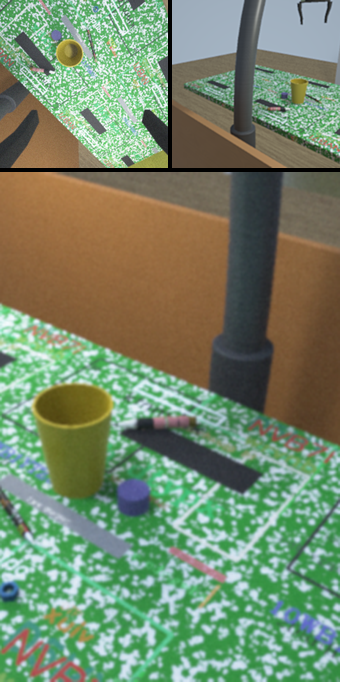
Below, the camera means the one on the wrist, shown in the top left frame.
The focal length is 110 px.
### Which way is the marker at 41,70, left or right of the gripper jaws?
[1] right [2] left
2

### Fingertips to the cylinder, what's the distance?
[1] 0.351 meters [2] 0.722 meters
1

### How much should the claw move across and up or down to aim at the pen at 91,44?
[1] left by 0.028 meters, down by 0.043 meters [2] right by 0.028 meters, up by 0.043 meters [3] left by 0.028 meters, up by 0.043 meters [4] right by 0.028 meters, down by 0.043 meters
2

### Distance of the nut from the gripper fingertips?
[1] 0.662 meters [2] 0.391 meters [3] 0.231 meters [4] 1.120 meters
2

